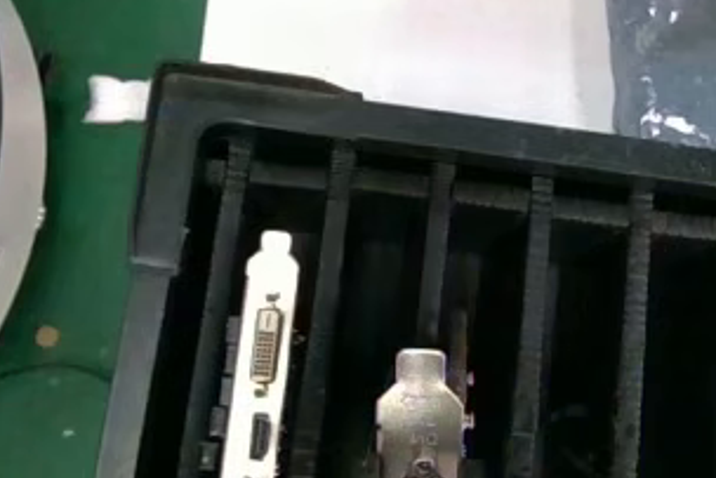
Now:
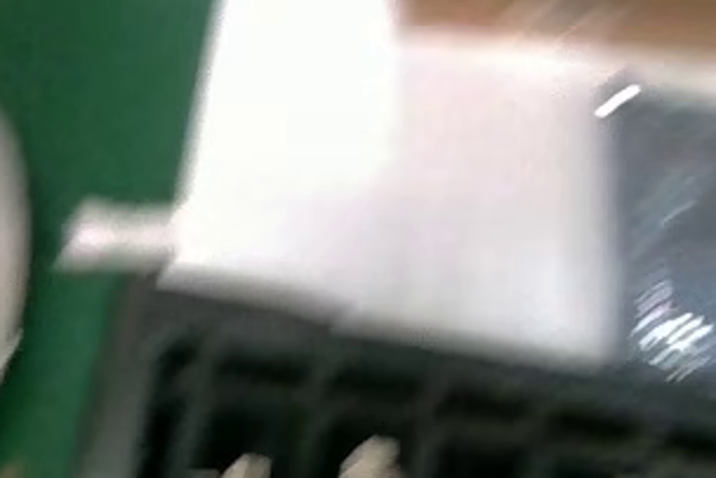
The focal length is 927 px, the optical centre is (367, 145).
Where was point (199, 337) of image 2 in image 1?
[231, 126]
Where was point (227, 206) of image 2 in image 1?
[243, 35]
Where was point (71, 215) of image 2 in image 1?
[84, 93]
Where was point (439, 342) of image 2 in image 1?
[449, 122]
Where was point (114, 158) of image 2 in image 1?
[122, 30]
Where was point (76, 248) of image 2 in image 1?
[93, 119]
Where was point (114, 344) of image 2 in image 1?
[154, 136]
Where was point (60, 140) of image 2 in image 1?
[68, 14]
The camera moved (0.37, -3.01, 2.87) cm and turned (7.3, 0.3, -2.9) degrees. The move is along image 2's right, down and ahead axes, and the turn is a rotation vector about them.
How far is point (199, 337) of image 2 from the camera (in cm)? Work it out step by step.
Match in image 1: (231, 126)
Lens distortion: small
With the camera's turn undone = (231, 126) rotated by (-7.3, -0.3, 2.9) degrees = (223, 237)
Parallax in y = 237 - 337 = -100 px
Pixels from centre = 237 - 145 = 92 px
Depth = (focal length × move down - pixels from centre × move ahead) / parallax = (927 × (-3.01) - 92 × 2.87) / (-100) = (-2790.27 - 264.04) / (-100) = -3054.31 / (-100) = 30.5 cm
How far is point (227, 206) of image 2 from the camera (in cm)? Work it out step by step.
Match in image 1: (243, 35)
Lens distortion: small
With the camera's turn undone = (243, 35) rotated by (-7.3, -0.3, 2.9) degrees = (242, 147)
Parallax in y = 147 - 206 = -59 px
Pixels from centre = 147 - 145 = 2 px
Depth = (focal length × move down - pixels from centre × move ahead) / parallax = (927 × (-3.01) - 2 × 2.87) / (-59) = (-2790.27 - 5.74) / (-59) = -2796.01 / (-59) = 47.4 cm
